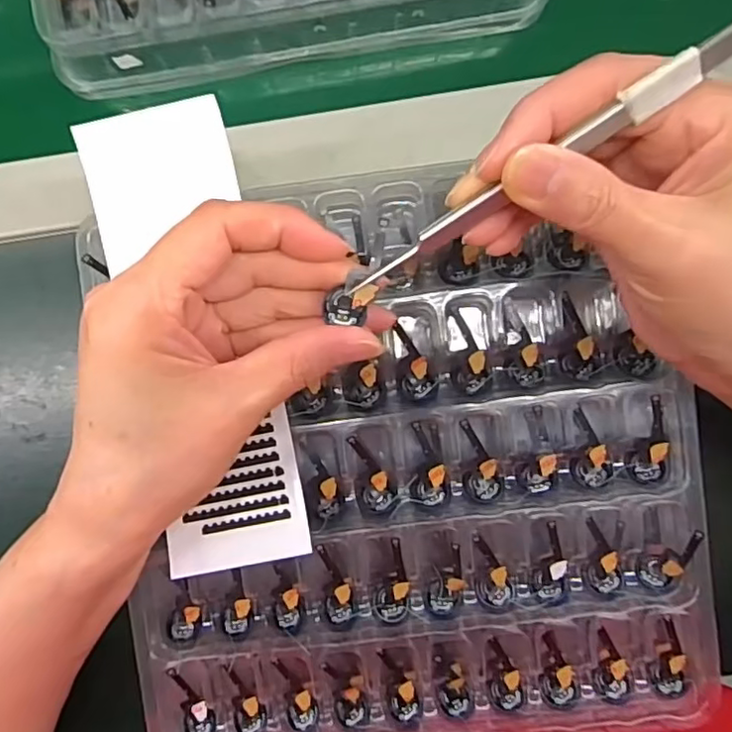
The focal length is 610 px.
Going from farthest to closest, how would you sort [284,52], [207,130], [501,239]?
[284,52]
[207,130]
[501,239]

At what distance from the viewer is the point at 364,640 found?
26.9cm

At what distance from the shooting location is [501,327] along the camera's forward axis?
0.881 feet

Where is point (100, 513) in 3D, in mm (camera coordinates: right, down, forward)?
(-87, 49, 196)

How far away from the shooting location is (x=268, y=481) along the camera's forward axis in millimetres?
258

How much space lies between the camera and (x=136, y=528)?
0.20 m

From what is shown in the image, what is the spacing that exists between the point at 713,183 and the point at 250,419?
0.530 feet

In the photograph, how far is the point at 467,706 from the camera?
0.895ft

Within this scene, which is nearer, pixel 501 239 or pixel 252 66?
pixel 501 239

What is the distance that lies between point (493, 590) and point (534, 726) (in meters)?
0.06

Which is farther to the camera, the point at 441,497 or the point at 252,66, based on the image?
the point at 252,66

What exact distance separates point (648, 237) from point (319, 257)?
0.337ft

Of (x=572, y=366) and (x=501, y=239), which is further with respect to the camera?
(x=572, y=366)

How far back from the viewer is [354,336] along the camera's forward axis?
21.0cm

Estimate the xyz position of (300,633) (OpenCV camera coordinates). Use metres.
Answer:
(-0.030, 0.123, 0.271)

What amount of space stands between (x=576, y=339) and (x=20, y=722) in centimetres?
30.6

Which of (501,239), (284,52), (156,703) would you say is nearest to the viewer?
(501,239)

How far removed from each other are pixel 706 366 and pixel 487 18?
227mm

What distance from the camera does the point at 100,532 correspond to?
0.20m

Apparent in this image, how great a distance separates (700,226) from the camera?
0.604ft

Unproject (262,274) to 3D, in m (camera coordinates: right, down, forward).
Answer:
(-0.036, -0.031, 0.213)

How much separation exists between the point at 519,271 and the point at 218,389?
0.15 metres

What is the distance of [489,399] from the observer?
27.4 cm
